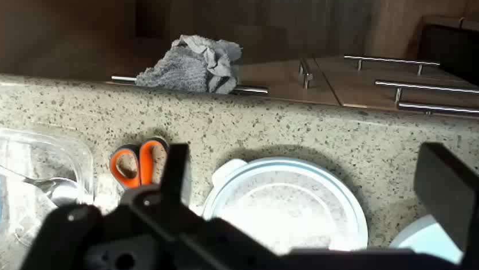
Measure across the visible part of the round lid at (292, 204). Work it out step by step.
Physical span ≈ 16.9 cm
Edges: (204, 210), (356, 201)
Span in the image = √((356 − 204)² + (210 − 201)²) = 152 px
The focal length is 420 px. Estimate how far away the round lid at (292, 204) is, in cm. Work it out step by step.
Depth = focal length × physical span / span in the image = 420 × 16.9 / 152 = 46.7 cm
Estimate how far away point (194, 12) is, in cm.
126.4
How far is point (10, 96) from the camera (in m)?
0.477
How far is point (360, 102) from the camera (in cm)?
59.9
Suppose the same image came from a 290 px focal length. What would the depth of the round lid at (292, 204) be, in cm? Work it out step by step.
Depth = focal length × physical span / span in the image = 290 × 16.9 / 152 = 32.2 cm
